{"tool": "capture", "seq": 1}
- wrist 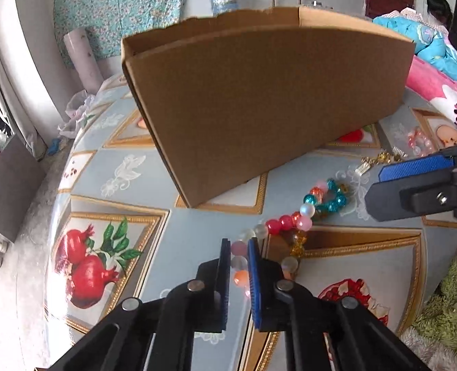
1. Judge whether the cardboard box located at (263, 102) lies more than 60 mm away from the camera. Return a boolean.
True
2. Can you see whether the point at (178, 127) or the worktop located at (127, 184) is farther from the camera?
worktop located at (127, 184)
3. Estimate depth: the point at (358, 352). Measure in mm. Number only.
38
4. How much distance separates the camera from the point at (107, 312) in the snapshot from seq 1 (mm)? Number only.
110
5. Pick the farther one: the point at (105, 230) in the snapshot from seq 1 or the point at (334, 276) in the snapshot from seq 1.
point at (105, 230) in the snapshot from seq 1
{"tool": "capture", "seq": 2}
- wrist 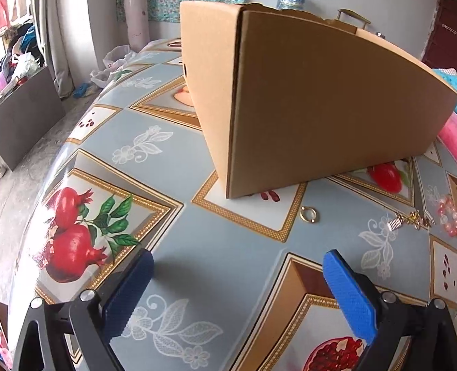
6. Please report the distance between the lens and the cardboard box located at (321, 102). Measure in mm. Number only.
92
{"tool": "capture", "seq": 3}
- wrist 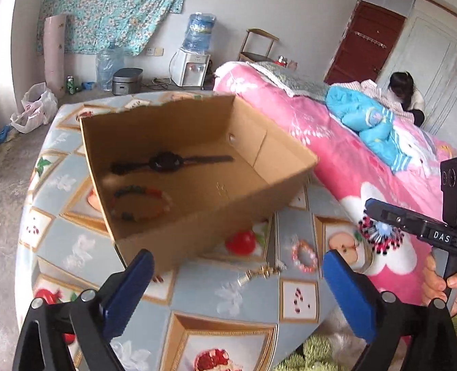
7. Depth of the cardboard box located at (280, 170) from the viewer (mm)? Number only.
371
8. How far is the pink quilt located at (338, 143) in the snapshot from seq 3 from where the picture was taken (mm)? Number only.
570
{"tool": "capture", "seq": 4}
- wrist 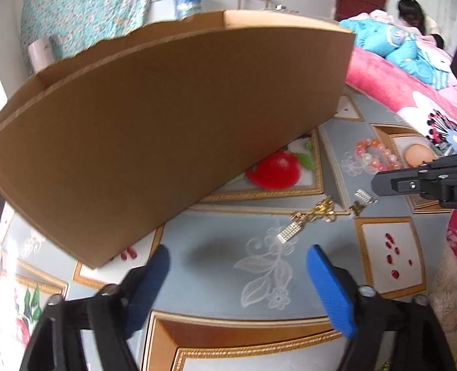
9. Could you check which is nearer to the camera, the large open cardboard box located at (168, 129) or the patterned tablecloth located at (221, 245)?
large open cardboard box
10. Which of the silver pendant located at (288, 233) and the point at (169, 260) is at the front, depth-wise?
point at (169, 260)
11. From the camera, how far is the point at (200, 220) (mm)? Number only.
144
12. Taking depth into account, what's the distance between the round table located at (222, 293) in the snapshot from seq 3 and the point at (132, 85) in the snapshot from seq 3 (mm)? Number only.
1689
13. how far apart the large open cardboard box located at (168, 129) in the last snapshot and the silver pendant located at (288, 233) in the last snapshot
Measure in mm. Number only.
99
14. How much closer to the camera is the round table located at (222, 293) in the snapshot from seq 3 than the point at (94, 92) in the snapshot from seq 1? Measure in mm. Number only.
1200
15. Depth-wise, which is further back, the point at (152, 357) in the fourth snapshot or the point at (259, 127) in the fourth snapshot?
point at (259, 127) in the fourth snapshot
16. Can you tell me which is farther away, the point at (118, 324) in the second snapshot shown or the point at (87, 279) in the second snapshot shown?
point at (87, 279) in the second snapshot shown
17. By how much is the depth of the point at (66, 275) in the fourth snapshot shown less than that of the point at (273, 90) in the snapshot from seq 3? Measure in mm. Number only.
622
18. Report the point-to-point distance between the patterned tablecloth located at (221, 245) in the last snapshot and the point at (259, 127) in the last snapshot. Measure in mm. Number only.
85
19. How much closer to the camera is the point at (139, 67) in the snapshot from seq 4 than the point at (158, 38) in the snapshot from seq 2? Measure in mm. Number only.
1489
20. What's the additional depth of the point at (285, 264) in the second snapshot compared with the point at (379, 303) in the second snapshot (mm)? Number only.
60
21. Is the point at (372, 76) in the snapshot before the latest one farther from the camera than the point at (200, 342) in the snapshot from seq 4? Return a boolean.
True
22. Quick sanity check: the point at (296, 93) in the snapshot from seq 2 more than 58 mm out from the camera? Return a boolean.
True
